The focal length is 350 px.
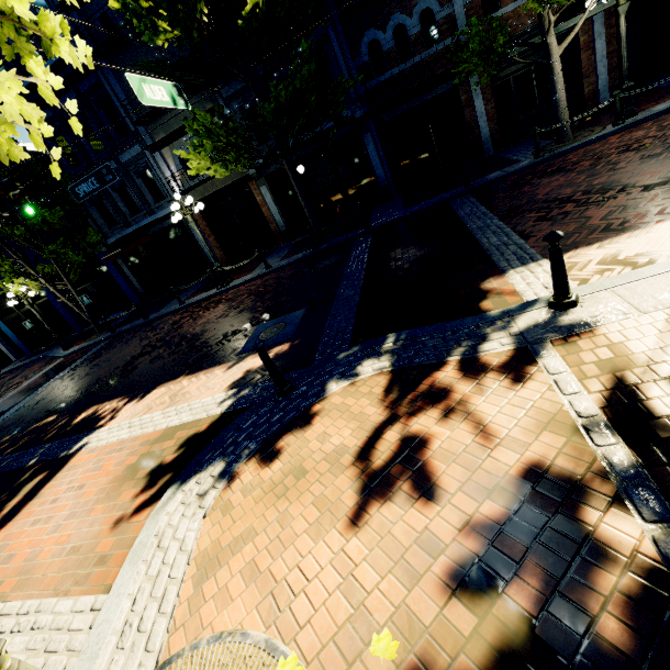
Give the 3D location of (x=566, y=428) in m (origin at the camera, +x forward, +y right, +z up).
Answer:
(2.71, 1.78, -0.73)

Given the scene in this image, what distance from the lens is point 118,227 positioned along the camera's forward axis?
18135mm

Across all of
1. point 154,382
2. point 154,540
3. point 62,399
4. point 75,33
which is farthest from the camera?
point 75,33

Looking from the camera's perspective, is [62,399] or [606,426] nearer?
[606,426]

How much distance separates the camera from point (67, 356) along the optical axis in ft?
54.0

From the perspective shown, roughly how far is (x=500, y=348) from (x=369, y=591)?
8.73ft

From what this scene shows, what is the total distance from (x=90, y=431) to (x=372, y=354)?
20.3 ft

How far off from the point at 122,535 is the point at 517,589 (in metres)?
4.09

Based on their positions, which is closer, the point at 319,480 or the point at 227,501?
the point at 319,480

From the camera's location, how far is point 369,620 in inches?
84.7

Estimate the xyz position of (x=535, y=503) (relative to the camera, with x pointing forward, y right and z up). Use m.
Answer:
(2.33, 1.33, -1.12)

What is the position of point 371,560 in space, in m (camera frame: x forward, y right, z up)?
(2.45, 0.26, -1.59)

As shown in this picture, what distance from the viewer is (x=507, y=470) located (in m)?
2.61

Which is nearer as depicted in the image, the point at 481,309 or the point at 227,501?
the point at 227,501

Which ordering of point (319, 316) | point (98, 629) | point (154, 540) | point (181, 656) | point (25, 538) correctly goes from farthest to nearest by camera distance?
point (319, 316) → point (25, 538) → point (154, 540) → point (98, 629) → point (181, 656)

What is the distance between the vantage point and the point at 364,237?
11.7 m

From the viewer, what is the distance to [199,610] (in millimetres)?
2698

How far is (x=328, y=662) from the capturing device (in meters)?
2.05

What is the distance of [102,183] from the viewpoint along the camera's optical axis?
10.2 metres

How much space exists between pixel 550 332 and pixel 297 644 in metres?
3.52

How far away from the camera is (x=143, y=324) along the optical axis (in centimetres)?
1497

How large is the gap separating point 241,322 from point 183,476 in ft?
17.7

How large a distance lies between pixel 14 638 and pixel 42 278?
17029 millimetres
